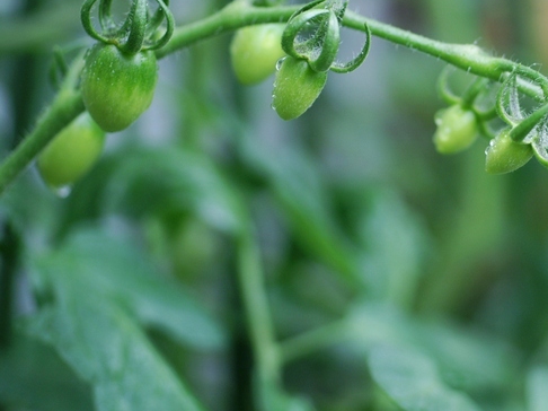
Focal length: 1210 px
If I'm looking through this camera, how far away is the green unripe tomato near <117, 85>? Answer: roughly 8.6 in
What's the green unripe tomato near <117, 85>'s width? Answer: roughly 0.6 in
